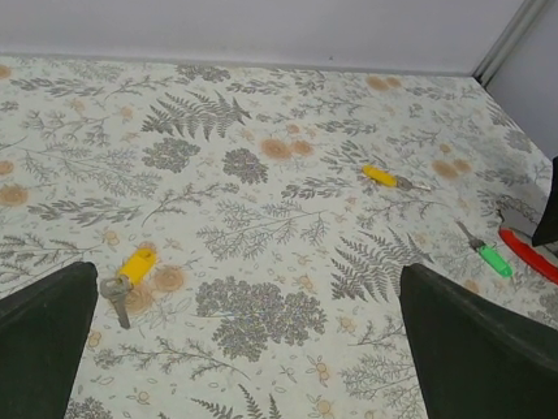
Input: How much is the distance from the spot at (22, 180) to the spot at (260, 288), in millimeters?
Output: roughly 262 millimeters
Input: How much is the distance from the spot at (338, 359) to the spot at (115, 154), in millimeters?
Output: roughly 325 millimeters
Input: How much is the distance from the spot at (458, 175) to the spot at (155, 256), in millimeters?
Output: roughly 471 millimeters
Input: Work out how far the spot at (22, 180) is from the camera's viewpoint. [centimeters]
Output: roughly 49.7 centimeters
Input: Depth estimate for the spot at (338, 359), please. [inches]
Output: roughly 18.8 inches
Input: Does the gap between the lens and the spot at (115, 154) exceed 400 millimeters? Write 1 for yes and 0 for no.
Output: 1
